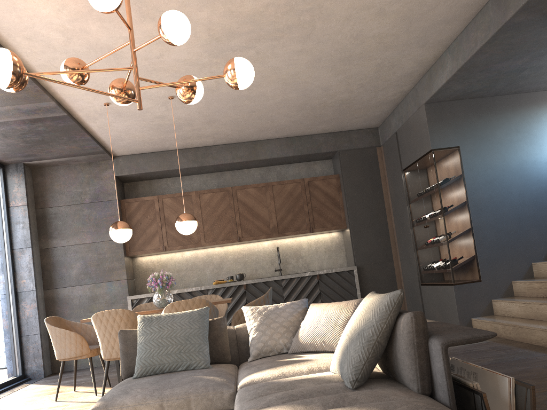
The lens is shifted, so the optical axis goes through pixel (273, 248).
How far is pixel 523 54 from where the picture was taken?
460 centimetres

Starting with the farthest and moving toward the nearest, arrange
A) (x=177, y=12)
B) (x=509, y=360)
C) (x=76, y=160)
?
(x=76, y=160)
(x=509, y=360)
(x=177, y=12)

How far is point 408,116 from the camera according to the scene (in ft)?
20.2

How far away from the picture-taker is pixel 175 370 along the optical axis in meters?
3.15

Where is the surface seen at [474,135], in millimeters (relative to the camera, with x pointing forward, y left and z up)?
(5653, -2410, 1354)

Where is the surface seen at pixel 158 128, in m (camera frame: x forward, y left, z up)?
(6.13, 1.49, 1.56)

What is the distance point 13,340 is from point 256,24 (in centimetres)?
515

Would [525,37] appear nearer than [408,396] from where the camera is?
No

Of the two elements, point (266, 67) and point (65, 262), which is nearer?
point (266, 67)

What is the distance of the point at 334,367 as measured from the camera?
2.45m

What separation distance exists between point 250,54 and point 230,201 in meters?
3.03

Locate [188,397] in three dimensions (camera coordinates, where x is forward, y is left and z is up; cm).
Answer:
(266, 48, -84)

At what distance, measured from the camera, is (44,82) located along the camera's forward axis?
14.7 ft

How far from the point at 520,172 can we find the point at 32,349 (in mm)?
6703

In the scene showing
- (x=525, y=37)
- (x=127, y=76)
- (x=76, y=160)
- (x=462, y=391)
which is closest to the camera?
(x=462, y=391)

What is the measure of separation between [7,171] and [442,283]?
6.05 meters

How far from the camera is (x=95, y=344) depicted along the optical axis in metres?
5.11

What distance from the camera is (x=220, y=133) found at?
21.9ft

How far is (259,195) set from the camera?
7.30 metres

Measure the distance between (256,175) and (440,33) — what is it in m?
3.75

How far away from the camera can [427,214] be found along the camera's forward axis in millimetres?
5979

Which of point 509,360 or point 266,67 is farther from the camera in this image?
point 266,67

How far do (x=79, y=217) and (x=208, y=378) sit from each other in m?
4.95
